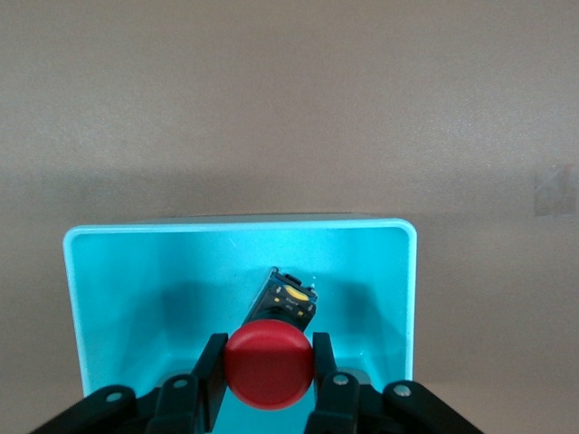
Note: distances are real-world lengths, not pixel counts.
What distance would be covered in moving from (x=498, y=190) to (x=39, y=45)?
276 millimetres

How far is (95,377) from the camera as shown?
154 mm

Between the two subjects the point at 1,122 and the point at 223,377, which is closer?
the point at 223,377

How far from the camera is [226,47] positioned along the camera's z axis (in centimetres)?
19.5

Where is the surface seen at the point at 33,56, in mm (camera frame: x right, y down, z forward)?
(-146, -93, 197)

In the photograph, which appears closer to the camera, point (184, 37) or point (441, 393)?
point (184, 37)

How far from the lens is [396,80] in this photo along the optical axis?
196mm

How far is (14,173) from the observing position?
0.208 meters

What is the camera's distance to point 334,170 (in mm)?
204

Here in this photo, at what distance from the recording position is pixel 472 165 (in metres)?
0.203

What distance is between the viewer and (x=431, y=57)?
194 millimetres

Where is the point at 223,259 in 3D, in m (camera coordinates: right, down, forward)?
(-0.042, 0.024, 0.215)

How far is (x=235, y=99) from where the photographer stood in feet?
0.653

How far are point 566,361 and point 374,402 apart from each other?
0.186 meters

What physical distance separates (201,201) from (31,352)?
152mm

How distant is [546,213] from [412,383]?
159 millimetres

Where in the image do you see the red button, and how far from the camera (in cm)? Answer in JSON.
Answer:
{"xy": [269, 365], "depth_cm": 14.2}
